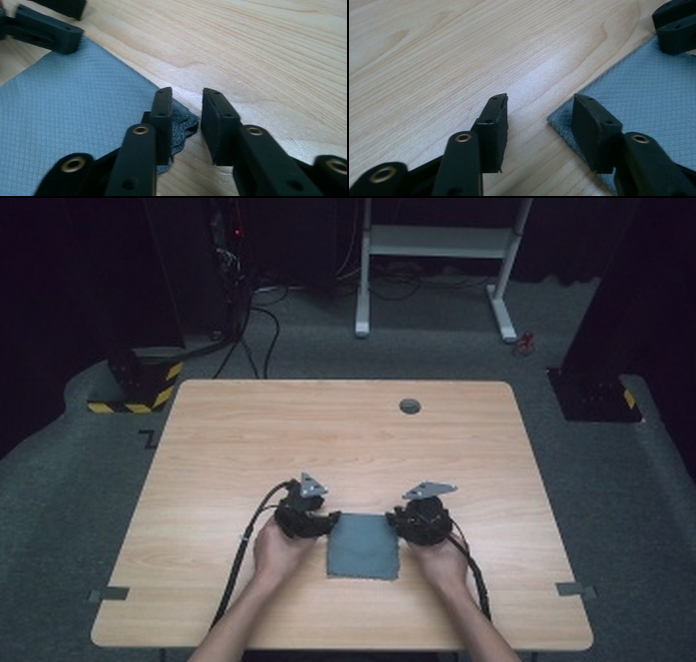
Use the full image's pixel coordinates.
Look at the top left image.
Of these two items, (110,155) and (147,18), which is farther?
(147,18)

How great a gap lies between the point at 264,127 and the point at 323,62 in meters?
0.068

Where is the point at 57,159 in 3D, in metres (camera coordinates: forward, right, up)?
(0.096, -0.063, -0.034)

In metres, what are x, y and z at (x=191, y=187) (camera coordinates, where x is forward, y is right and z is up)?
(0.095, 0.010, -0.048)

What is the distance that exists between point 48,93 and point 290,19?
0.635 ft

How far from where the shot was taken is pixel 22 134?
116 millimetres

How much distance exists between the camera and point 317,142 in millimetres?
100

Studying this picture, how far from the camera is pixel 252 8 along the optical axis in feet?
0.506

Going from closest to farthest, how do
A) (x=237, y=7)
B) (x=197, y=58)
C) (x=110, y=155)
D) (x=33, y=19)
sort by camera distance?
(x=110, y=155), (x=33, y=19), (x=197, y=58), (x=237, y=7)

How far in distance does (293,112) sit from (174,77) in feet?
0.260

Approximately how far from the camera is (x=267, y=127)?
106mm

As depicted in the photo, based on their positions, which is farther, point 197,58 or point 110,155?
point 197,58

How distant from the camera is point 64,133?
0.113 meters

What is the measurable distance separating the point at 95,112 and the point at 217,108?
0.082 m

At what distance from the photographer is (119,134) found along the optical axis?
0.095m

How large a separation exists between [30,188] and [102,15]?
0.481ft

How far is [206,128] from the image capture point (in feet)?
0.284

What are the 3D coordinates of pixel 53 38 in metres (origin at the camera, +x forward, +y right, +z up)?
(0.123, -0.084, 0.041)

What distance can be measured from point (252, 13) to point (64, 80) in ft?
0.528

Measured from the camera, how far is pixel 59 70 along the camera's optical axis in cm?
13.6

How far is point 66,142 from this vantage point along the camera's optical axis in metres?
0.107

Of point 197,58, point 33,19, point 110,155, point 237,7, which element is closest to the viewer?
point 110,155

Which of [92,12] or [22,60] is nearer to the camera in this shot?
[22,60]
